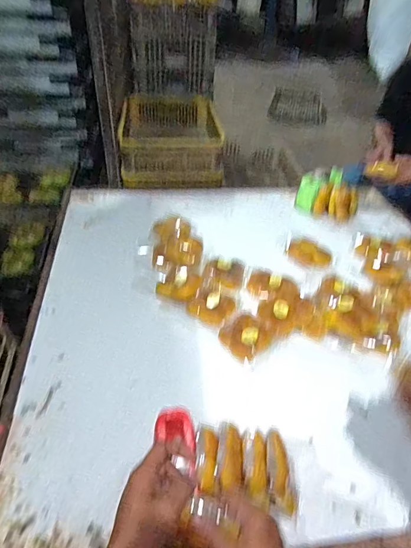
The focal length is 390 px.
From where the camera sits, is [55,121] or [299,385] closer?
[299,385]

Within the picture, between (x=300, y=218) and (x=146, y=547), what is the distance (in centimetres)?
118.5

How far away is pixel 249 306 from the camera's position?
3.436 ft

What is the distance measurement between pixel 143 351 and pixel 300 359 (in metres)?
0.361

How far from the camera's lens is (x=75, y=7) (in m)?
1.454

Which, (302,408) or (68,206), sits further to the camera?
(68,206)

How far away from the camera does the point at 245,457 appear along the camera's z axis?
2.065 ft

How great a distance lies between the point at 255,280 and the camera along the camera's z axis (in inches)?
42.79

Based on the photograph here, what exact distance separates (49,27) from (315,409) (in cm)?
161.7

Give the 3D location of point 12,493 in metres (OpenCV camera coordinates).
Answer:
(-0.333, 0.379, 0.676)

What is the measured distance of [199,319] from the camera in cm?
98.1

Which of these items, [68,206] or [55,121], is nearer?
[68,206]

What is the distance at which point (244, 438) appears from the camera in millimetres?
646

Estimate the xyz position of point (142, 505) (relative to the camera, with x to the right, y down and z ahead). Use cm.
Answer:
(-6.2, 22.5, 38.1)

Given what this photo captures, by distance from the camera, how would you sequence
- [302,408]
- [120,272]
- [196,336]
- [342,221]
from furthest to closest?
1. [342,221]
2. [120,272]
3. [196,336]
4. [302,408]

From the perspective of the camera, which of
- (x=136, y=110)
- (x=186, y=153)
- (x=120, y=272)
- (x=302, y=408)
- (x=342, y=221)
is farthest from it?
(x=136, y=110)

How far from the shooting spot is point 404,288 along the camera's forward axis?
106.7 centimetres

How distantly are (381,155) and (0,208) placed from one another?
4.497ft

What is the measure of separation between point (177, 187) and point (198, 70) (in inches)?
31.33

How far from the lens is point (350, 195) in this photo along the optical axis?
139.7 centimetres

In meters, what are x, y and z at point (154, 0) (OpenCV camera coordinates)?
(-0.237, -1.268, 1.820)

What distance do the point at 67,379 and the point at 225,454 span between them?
41.1 centimetres

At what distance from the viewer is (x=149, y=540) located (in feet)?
1.205
